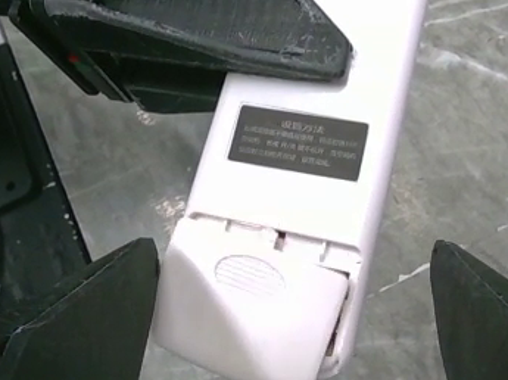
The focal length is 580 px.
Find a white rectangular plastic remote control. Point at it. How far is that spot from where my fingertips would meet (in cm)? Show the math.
Where the fingertips would meet: pixel (291, 254), depth ≈ 14.9 cm
White rectangular plastic remote control: pixel (270, 251), depth ≈ 15.3 cm
Ahead = object depth - fingertip depth = 15.3 - 14.9 = 0.4 cm
Right of the fingertips ≈ -0.6 cm
Down from the fingertips ≈ 0.0 cm
Total distance = √(ahead² + right² + down²) = √(0.4² + (-0.6)² + 0.0²) = 0.7 cm
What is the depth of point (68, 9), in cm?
15.5
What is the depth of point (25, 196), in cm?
37.9
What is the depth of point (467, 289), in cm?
11.3
